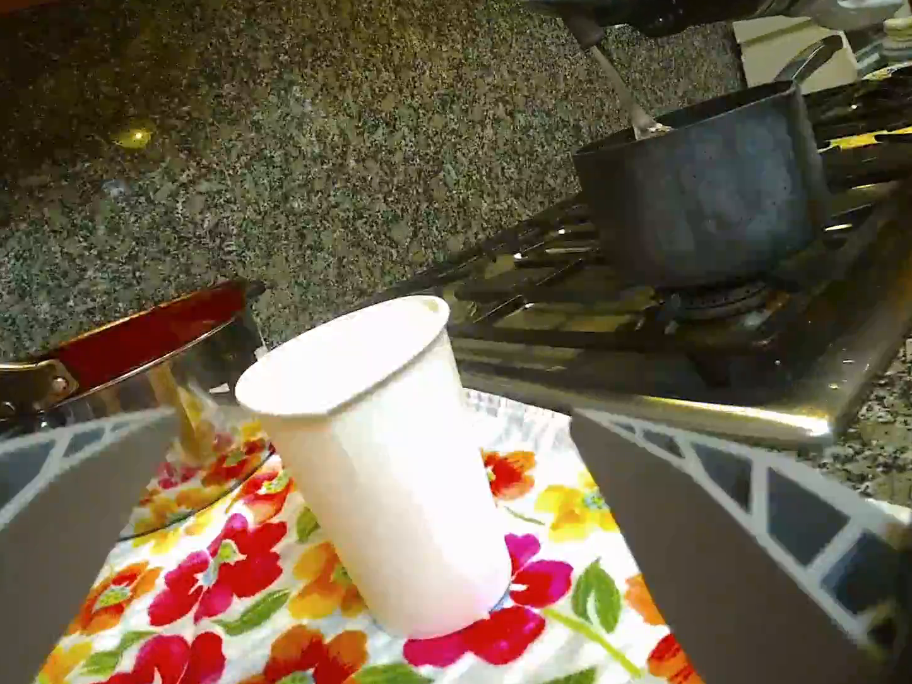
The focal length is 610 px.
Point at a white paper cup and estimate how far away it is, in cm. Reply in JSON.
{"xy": [358, 404], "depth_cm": 18.3}
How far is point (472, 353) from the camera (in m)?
0.444
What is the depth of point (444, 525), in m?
0.203
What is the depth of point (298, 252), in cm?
72.6
